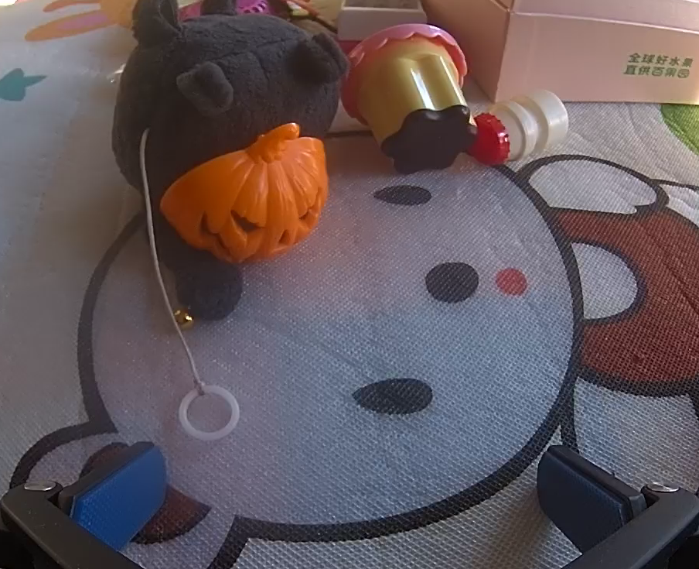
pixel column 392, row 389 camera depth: 6.6 inches.
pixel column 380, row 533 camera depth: 5.5 inches.
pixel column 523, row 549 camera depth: 5.3 inches.
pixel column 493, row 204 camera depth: 8.9 inches.
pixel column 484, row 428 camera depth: 6.3 inches.
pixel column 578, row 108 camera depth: 11.0 inches.
